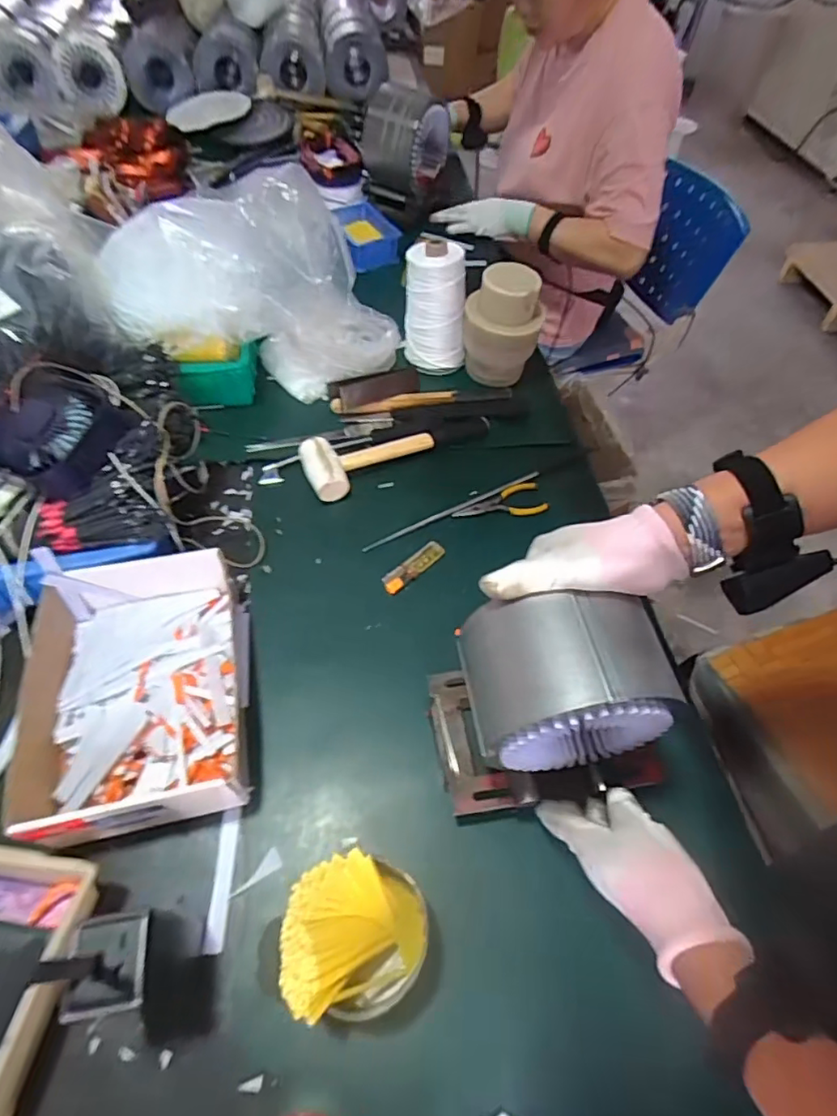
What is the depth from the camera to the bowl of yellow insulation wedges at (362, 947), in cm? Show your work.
Opposite edges: (353, 847), (353, 1022)
Real span across the line of sight ~ 13.2 cm
Span in pixels = 1022 - 847 = 175 px
Focal length ~ 560 px
Distance from the camera = focal length * real span / span in pixels = 560 * 13.2 / 175 = 42.2 cm
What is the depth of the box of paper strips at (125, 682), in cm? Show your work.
Opposite edges: (125, 562), (125, 835)
Real span across the line of sight ~ 25.8 cm
Span in pixels = 835 - 562 = 273 px
Distance from the camera = focal length * real span / span in pixels = 560 * 25.8 / 273 = 52.9 cm
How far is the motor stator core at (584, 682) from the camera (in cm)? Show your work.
Opposite edges: (465, 682), (679, 682)
Real span across the line of sight ~ 16.9 cm
Span in pixels = 679 - 465 = 214 px
Distance from the camera = focal length * real span / span in pixels = 560 * 16.9 / 214 = 44.2 cm
